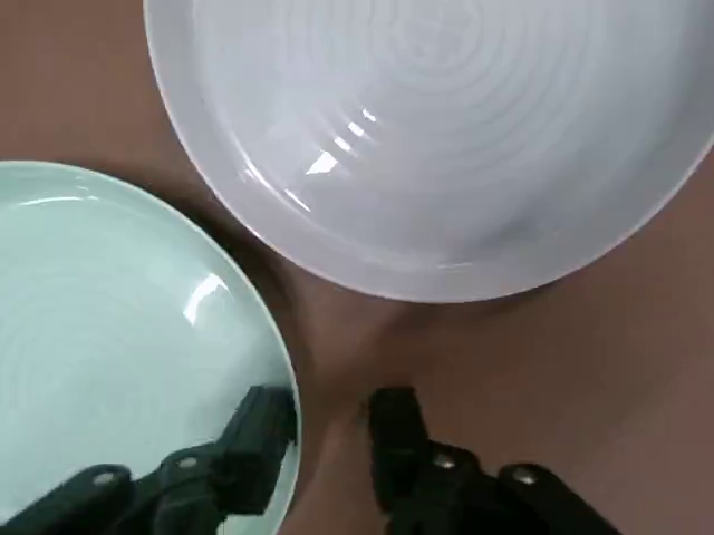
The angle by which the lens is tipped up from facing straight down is 8°.
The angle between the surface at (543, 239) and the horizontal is 42°.
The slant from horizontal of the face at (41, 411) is 0°.
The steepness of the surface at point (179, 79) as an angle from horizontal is 38°.
